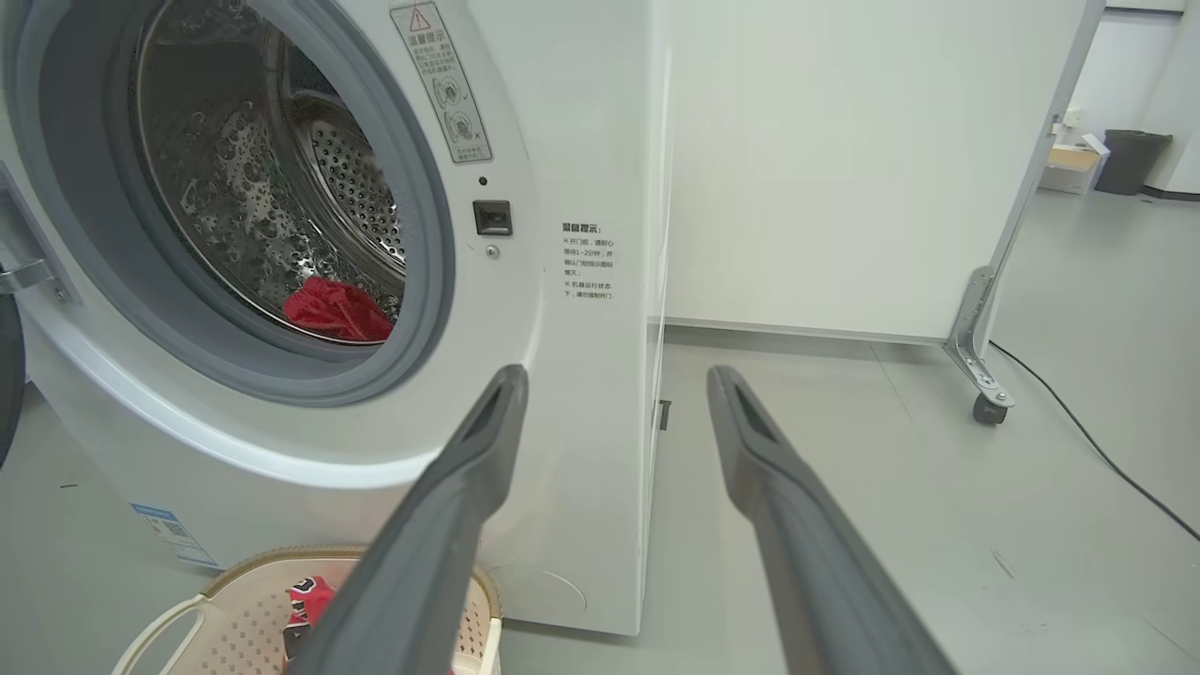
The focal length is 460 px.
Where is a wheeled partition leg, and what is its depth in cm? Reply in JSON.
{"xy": [994, 401], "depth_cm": 72.6}
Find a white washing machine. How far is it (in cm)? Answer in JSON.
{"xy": [401, 151], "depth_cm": 24.8}
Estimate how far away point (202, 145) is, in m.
0.45
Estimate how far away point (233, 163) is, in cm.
50.7
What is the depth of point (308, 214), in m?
0.61
